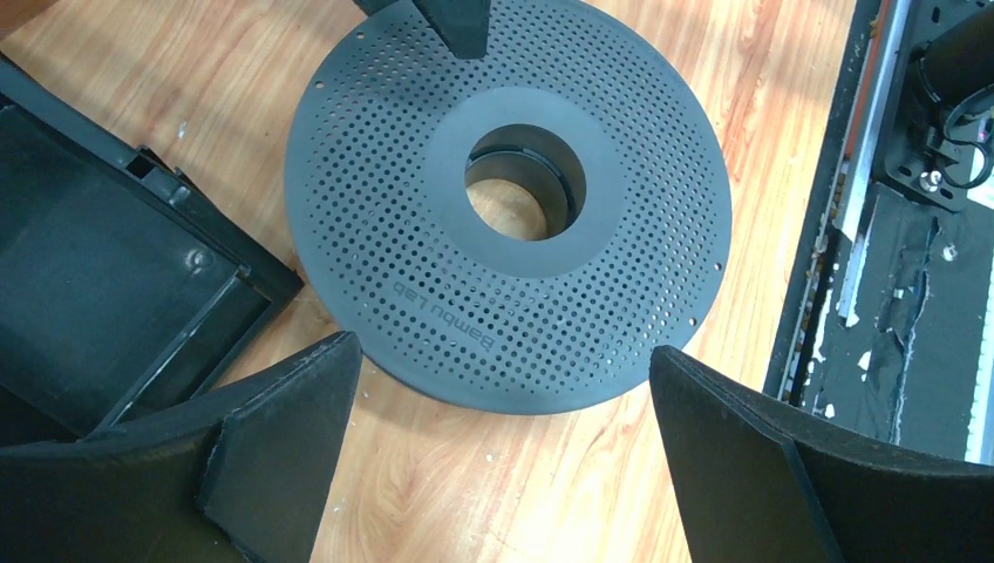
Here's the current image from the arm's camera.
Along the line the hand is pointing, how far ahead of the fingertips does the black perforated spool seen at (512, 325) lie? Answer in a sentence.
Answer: The gripper's remaining advance to be level with the black perforated spool seen at (512, 325) is 0.039 metres.
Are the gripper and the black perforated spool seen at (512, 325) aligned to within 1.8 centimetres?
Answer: no
